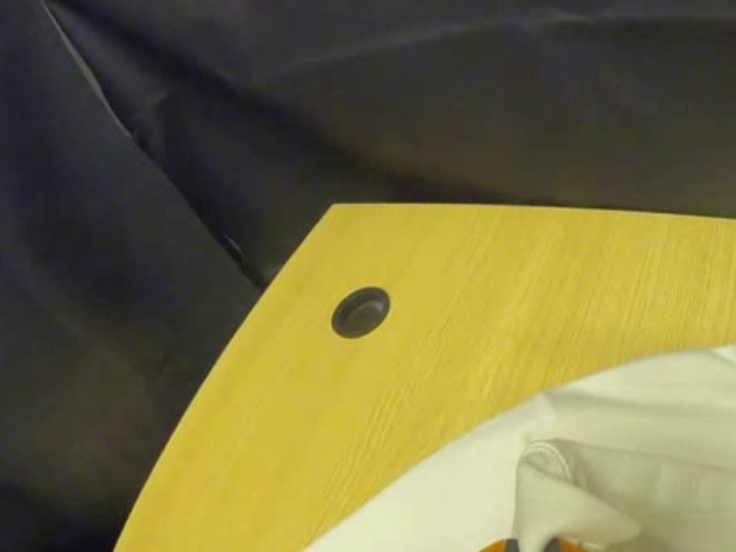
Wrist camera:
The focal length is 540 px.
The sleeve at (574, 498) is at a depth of five inches.
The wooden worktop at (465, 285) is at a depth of seventeen inches.
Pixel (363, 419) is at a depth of fifteen inches.
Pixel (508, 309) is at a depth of fifteen inches.
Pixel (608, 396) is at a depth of eleven inches.
